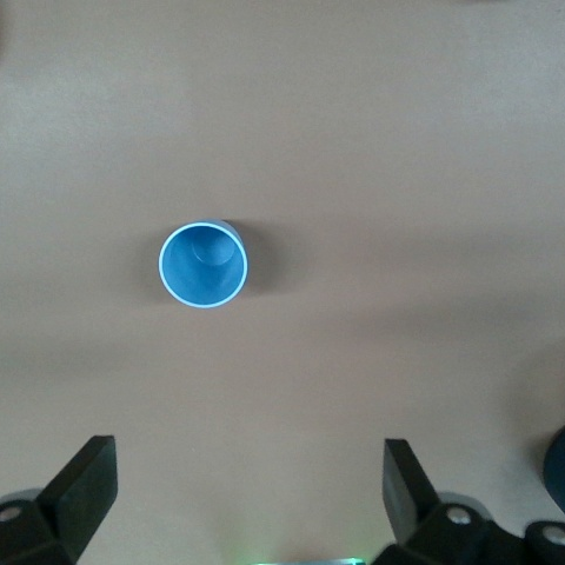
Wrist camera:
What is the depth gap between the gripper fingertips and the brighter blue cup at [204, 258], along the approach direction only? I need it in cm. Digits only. 35.4
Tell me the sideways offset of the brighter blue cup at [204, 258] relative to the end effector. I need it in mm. 75 to the left
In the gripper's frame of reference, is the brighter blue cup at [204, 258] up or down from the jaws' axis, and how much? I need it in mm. 48 up
